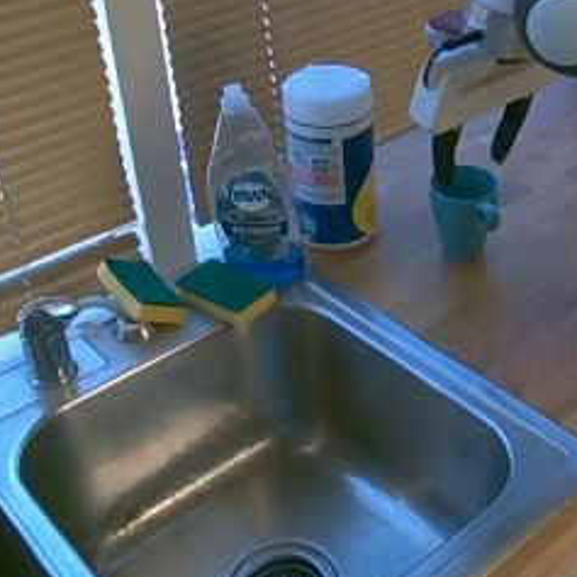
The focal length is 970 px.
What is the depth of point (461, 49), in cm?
92.9
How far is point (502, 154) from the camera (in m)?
1.090
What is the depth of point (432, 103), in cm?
93.2
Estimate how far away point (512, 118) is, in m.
1.058
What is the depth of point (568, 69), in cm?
80.4
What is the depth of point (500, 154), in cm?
109.3
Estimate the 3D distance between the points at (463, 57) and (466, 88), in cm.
3.6
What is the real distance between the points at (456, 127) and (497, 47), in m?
0.102
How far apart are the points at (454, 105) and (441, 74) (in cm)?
4.4
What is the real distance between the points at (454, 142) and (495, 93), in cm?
6.6
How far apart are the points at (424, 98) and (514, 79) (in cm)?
11.3
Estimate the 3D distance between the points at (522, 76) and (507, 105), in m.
0.061
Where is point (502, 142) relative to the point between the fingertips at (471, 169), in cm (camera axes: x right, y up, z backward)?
3.5, 3.0, -0.5
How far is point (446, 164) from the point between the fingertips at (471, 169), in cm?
6.6
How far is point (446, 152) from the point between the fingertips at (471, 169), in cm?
7.8
